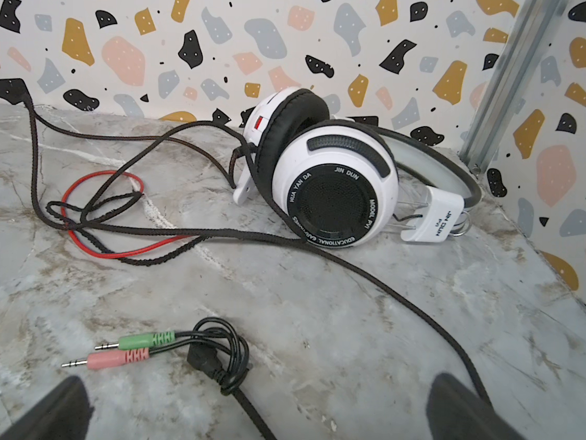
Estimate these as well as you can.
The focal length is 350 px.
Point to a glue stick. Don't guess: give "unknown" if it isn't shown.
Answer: unknown
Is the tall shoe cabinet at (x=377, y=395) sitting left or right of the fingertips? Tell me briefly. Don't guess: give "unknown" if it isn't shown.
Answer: unknown
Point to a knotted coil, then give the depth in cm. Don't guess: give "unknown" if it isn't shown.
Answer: (x=219, y=358), 21.4 cm
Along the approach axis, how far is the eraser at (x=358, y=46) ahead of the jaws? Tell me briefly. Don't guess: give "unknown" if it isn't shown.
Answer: unknown
